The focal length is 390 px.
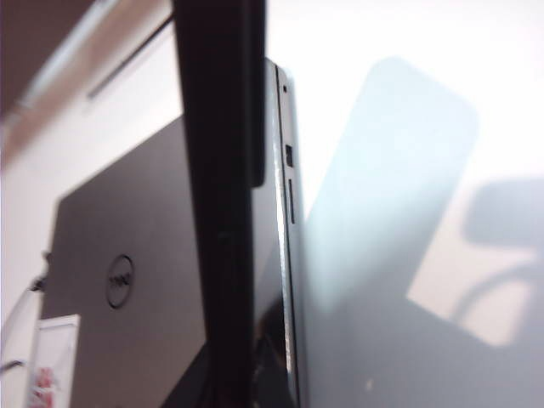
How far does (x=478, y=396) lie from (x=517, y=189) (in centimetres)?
7.6

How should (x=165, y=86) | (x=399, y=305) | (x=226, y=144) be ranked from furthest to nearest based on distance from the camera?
(x=165, y=86), (x=399, y=305), (x=226, y=144)

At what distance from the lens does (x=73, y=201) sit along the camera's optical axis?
39.6cm

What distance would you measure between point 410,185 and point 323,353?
8.8 cm

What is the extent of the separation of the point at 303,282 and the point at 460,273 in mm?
76

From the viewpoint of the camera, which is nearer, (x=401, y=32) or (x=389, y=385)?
(x=389, y=385)

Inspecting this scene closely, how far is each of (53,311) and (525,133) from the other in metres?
0.39

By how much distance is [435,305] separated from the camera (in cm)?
15.4

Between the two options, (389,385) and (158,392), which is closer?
(389,385)

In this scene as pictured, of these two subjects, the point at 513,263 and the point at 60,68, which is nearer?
the point at 513,263

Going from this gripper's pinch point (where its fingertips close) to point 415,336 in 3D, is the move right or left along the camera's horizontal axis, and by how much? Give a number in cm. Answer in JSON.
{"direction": "right", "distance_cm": 6.5}

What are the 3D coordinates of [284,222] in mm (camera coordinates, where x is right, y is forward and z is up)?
(4, 198, -10)

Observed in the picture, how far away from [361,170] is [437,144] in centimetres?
3.7

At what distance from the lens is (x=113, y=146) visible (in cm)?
41.3

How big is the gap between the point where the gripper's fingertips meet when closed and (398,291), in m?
0.09

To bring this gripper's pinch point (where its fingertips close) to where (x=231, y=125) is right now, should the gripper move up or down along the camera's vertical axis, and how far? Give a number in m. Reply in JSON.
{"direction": "up", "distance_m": 0.049}

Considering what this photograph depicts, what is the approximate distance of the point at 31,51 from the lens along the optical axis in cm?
58.1

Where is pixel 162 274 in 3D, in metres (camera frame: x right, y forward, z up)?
(-0.076, 0.258, -0.048)

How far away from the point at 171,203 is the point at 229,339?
0.660 feet

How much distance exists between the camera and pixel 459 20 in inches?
6.79

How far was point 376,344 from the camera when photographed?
166mm

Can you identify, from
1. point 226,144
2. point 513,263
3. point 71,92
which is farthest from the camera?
point 71,92

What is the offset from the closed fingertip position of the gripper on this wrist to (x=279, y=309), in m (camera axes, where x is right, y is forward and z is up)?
(0.010, 0.085, -0.013)

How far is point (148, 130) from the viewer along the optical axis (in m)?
0.36

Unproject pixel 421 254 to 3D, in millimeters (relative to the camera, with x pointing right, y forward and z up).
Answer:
(60, 162, -22)

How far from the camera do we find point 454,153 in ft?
0.53

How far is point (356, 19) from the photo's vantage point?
0.21m
